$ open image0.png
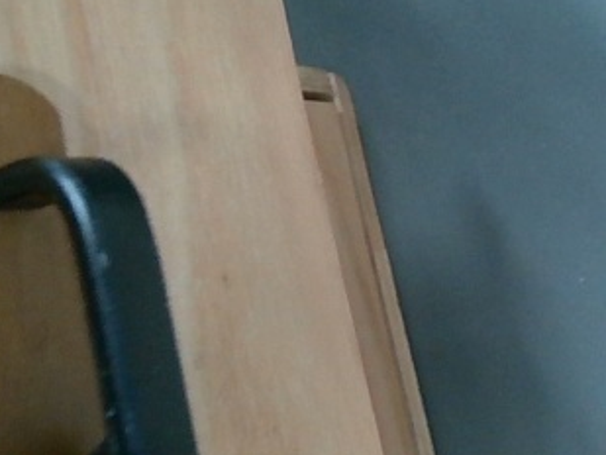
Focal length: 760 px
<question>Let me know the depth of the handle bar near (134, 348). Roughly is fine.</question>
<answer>About 13 centimeters</answer>
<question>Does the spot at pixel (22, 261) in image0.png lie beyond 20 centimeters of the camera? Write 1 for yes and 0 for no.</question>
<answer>0</answer>
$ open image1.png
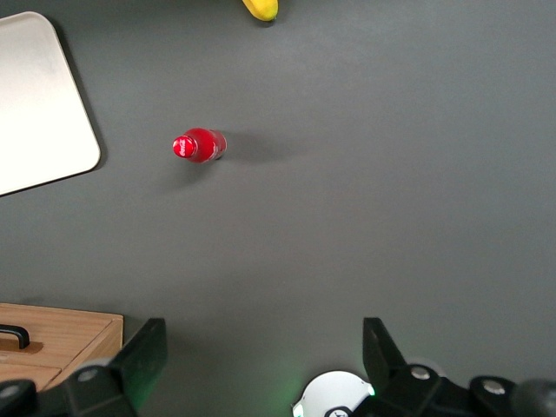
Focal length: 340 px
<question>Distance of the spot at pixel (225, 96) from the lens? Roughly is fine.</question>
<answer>About 59 centimeters</answer>
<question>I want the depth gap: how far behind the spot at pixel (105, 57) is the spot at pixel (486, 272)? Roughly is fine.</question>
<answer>About 10 centimeters</answer>
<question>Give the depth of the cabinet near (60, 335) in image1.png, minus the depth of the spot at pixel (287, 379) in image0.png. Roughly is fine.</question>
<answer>35 centimeters</answer>
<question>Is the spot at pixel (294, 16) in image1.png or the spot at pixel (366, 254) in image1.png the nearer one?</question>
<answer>The spot at pixel (294, 16) in image1.png</answer>
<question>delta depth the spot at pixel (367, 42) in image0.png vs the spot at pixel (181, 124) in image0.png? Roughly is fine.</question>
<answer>About 20 centimeters</answer>
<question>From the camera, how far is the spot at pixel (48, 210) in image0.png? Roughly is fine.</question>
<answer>About 17 centimeters</answer>
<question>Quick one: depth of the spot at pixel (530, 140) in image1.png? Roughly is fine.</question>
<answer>About 62 centimeters</answer>
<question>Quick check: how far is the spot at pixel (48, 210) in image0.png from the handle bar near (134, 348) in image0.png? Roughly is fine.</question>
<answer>About 5 centimeters</answer>
